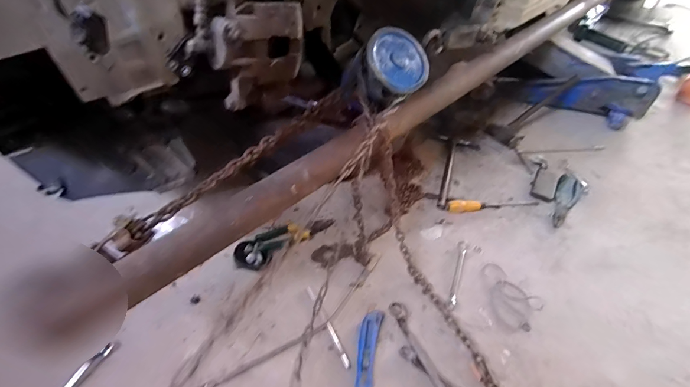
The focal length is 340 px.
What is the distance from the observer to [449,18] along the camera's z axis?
35.48 inches

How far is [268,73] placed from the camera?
0.471 metres

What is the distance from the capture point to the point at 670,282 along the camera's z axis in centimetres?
78.7

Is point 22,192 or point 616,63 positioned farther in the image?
point 616,63

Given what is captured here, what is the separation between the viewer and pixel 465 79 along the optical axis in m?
0.788

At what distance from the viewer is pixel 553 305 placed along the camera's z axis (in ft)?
2.430

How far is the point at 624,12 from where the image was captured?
6.555 feet

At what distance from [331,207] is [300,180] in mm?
355

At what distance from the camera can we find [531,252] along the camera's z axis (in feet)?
2.754

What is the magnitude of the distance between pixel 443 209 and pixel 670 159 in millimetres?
804

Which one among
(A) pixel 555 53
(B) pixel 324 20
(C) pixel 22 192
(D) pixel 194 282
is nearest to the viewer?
(D) pixel 194 282

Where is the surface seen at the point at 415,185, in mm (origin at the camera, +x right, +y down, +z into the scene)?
(201, -23, 978)

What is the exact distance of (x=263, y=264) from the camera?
79.3 centimetres

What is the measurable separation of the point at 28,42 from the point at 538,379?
3.267 ft

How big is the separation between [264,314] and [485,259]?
0.532m

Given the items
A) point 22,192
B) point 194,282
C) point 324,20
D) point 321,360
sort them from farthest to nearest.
point 22,192 → point 324,20 → point 194,282 → point 321,360

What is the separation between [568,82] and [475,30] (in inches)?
20.75

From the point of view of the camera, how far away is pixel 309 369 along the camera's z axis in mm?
653

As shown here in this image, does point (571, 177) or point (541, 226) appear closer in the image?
point (541, 226)

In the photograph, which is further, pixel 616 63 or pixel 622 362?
pixel 616 63

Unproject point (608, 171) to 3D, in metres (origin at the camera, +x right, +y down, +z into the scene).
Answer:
(0.800, -0.065, 1.032)

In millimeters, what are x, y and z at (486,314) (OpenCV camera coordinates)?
(306, 261, 736)

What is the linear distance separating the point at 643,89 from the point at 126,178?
147.1 centimetres
